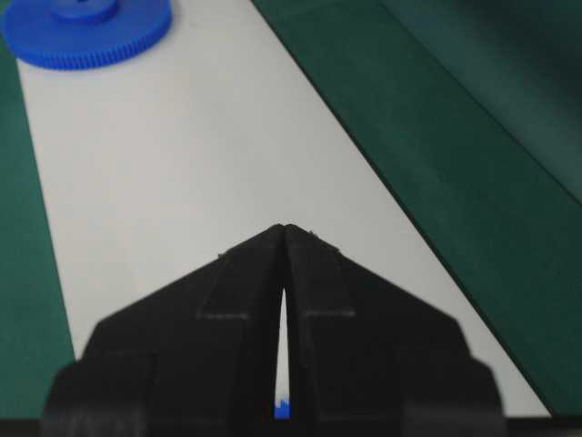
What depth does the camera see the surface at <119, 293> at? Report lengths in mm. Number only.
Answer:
311
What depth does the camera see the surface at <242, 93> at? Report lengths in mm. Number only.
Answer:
402
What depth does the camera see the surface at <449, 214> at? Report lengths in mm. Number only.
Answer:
346
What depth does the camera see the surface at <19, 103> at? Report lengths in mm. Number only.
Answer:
401
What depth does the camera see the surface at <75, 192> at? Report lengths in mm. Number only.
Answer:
346
